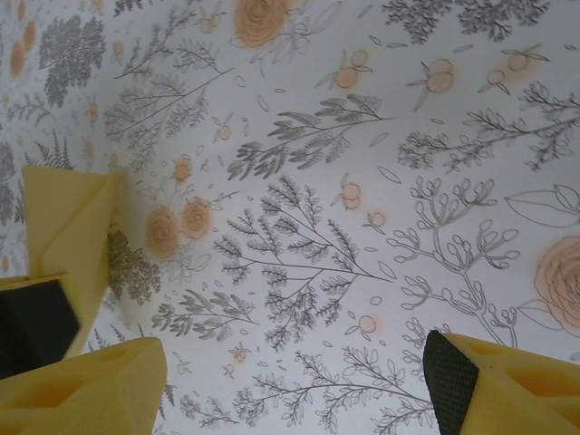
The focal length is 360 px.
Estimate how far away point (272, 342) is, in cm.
21.9
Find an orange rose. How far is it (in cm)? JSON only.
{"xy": [196, 219], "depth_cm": 25.3}
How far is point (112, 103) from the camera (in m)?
0.31
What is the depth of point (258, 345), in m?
0.23
